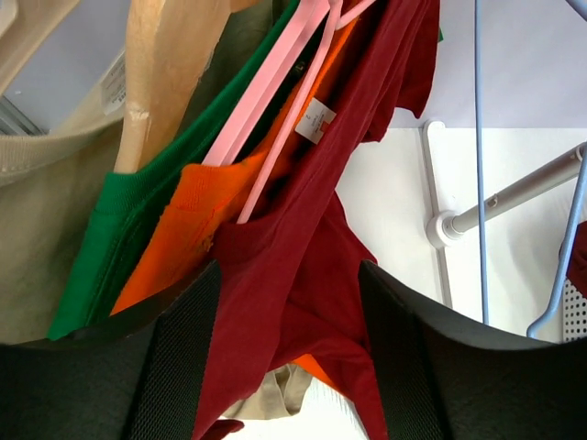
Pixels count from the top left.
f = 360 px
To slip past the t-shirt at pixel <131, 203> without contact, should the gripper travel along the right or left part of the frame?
right
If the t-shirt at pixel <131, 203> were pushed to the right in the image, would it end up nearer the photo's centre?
yes
